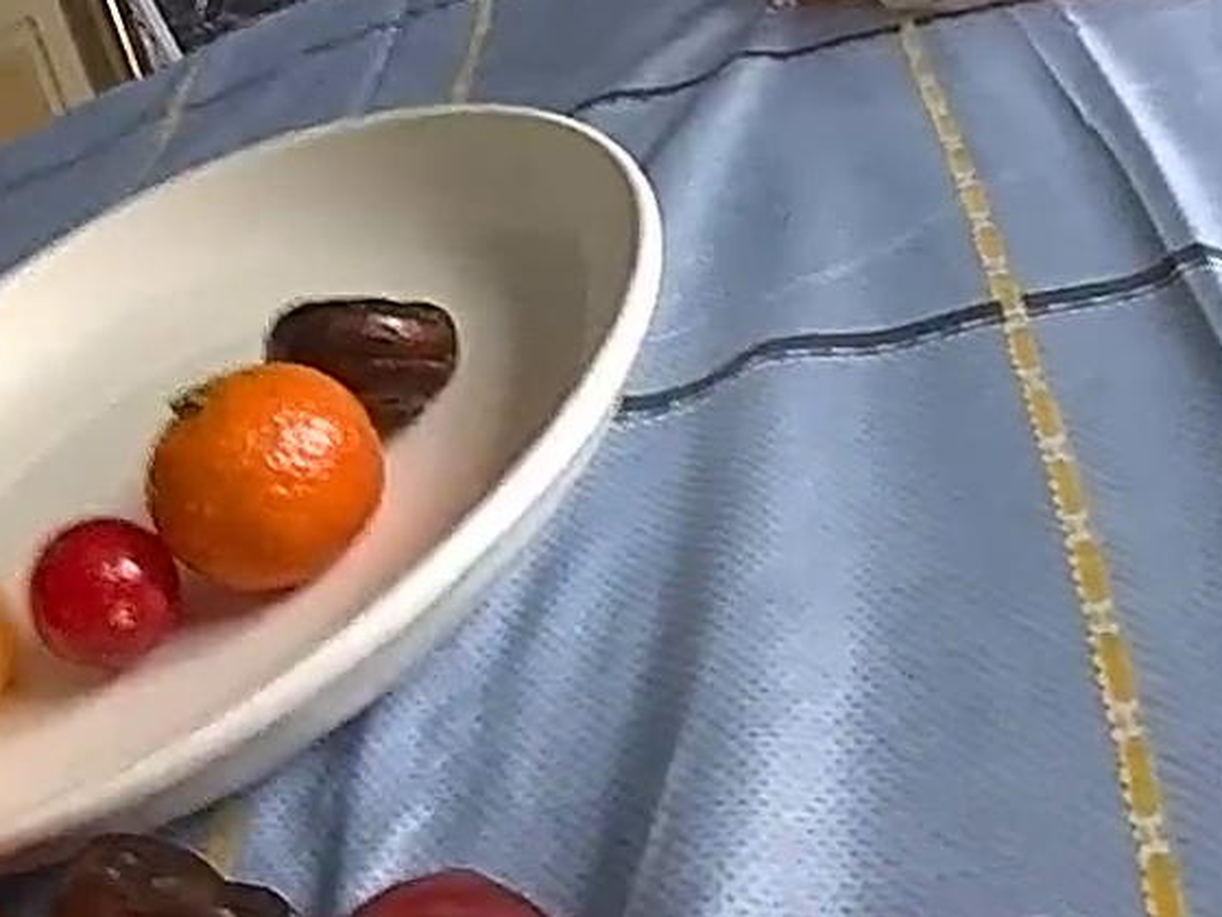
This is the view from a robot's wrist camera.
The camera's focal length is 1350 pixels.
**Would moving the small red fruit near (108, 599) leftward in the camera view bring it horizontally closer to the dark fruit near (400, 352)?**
no

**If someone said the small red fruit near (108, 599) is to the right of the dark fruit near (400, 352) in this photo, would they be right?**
no

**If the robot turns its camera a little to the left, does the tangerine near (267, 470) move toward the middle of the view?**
yes

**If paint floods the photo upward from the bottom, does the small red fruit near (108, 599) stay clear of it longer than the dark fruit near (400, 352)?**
no

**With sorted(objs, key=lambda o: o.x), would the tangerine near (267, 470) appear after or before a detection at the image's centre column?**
before

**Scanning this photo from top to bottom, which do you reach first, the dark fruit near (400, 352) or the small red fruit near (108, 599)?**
the dark fruit

